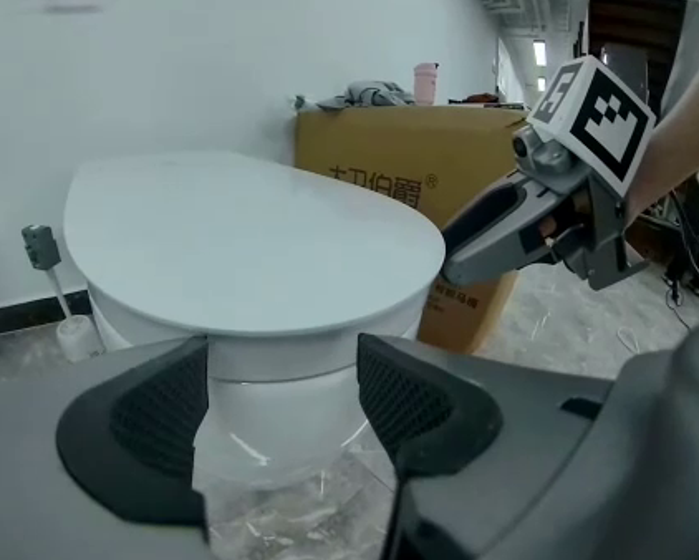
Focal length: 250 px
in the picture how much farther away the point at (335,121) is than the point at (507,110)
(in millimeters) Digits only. 274
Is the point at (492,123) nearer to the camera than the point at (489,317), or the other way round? point at (492,123)
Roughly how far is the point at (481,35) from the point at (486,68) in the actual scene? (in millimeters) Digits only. 426
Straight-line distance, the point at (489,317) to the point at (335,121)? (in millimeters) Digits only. 742
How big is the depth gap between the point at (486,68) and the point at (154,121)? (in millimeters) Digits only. 1892
